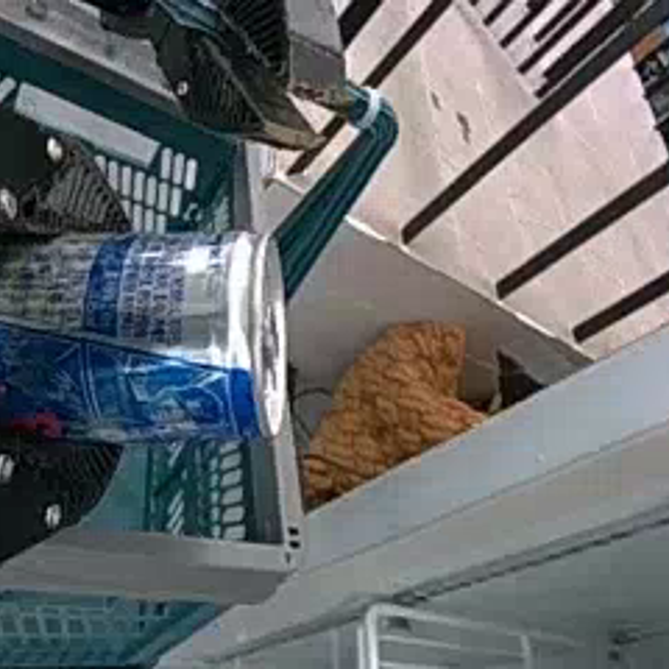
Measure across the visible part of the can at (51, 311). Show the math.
Real span ≈ 4.6 cm
Endpoints: (50, 241), (53, 436)
Span in the image = sqrt((53 - 50)^2 + (436 - 241)^2) = 195 px
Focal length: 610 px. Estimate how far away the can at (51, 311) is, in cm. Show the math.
Depth = focal length * real span / span in the image = 610 * 4.6 / 195 = 14.4 cm
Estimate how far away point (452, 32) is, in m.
2.109
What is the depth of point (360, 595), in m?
0.425
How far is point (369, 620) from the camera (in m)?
0.407
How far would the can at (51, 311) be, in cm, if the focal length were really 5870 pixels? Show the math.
Depth = focal length * real span / span in the image = 5870 * 4.6 / 195 = 138.5 cm
